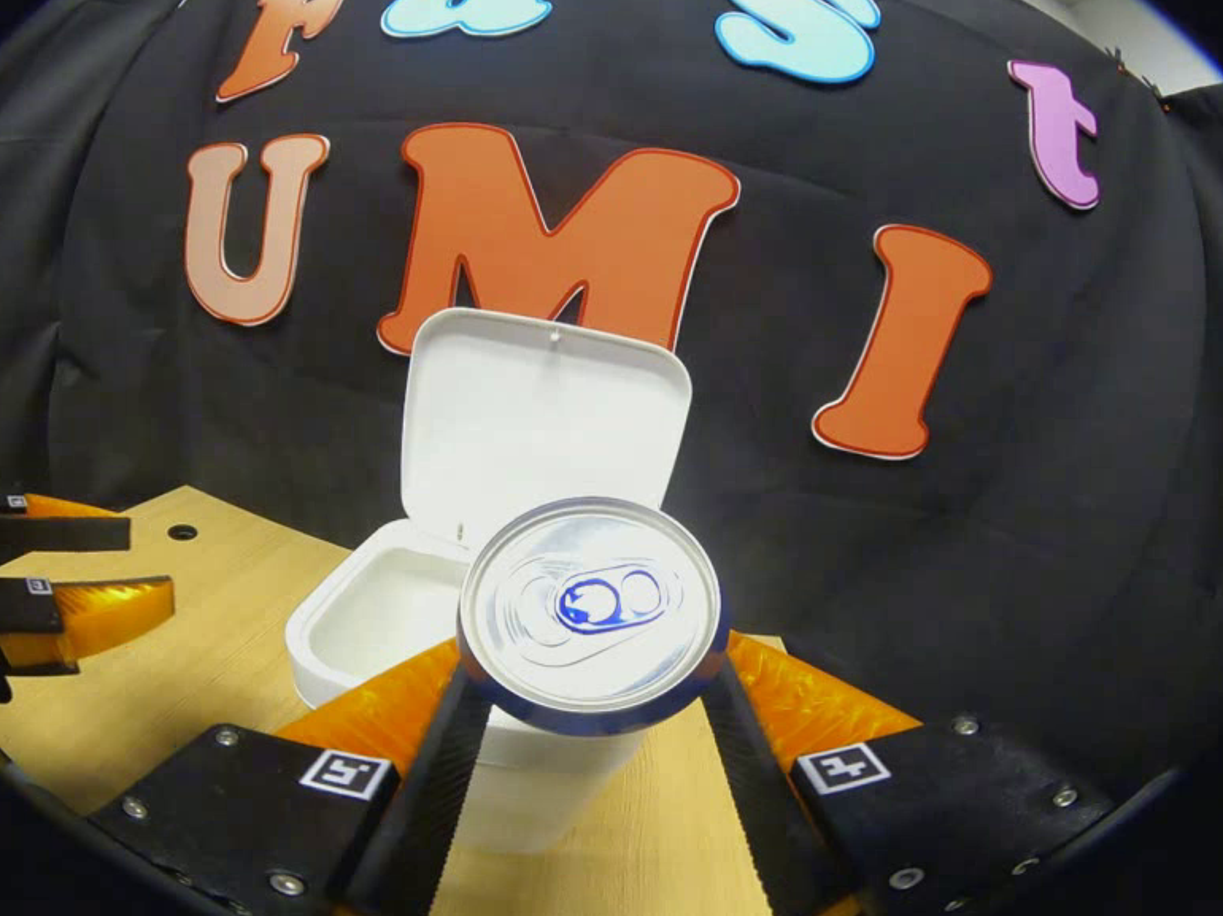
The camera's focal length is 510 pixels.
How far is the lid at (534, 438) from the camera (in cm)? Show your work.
Real size ≈ 19.0 cm
Edge pixels: (404, 417), (673, 461)
Size in the image = √((673 − 404)² + (461 − 417)²) = 273 px
Distance from the camera = focal length × real size ÷ size in the image = 510 × 19.0 ÷ 273 = 35.5 cm
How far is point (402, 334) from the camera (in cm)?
48.4
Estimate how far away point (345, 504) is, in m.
0.582
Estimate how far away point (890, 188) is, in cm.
37.3
